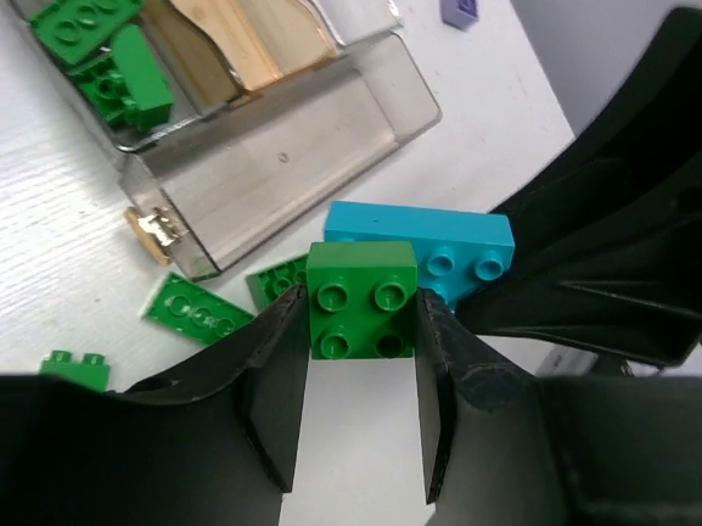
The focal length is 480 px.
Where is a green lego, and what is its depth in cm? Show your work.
Location: (360, 281)
Edge pixels: (361, 242), (361, 358)
Apparent size = 358 - 242 = 116 px
True size ≈ 3.5 cm
Distance from the camera = focal length × true size / apparent size = 480 × 3.5 / 116 = 14.5 cm
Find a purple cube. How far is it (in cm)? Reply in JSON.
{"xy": [458, 1], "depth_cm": 48.3}
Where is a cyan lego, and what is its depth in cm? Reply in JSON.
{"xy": [464, 248], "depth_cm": 15.9}
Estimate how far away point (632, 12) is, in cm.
54.7
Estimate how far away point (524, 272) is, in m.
0.155
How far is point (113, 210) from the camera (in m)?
0.296
